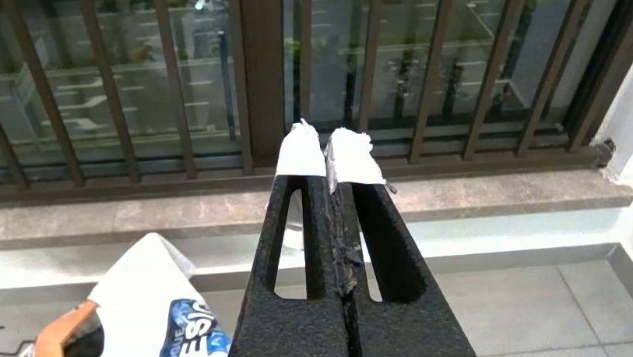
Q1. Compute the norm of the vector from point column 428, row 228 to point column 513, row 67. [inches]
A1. 15.8 inches

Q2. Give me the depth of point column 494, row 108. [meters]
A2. 1.142 meters

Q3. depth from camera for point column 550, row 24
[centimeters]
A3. 100.2 centimeters

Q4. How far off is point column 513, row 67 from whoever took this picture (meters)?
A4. 1.068 meters

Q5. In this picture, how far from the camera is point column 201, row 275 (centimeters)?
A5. 124.1 centimeters

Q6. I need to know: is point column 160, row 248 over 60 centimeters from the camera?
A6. yes

